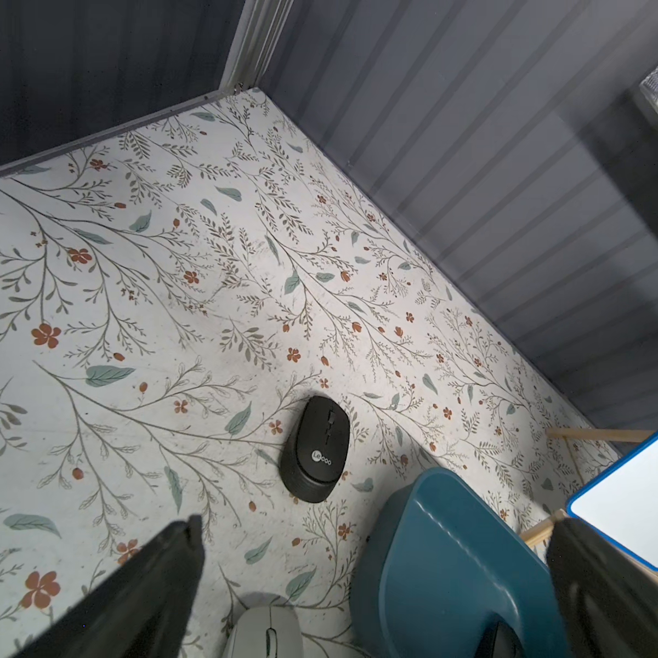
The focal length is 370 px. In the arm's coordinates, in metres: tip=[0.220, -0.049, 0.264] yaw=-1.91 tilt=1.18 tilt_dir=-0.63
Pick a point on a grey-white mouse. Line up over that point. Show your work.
Grey-white mouse: at (267, 634)
Spot straight below the gripper: (164, 582)
Offset right in the picture: about 0.072 m
Offset up in the picture: about -0.029 m
Picture right, in the arm's axes = (cos(yaw), sin(yaw)) = (cos(-1.91), sin(-1.91)) = (-0.333, -0.943)
Picture up, in the arm's axes = (-sin(yaw), cos(yaw)) = (0.943, -0.333)
Move = offset right * picture right + offset up * picture up = 0.072 * (-0.333, -0.943) + (-0.029) * (0.943, -0.333) = (-0.051, -0.058) m
Goal = tip + move = (0.220, -0.049) + (-0.051, -0.058) = (0.169, -0.107) m
Distance to move = sqrt((-0.051)^2 + (-0.058)^2) = 0.077 m
Lined up to begin with (within 0.02 m)? 0.077 >= 0.02, so no
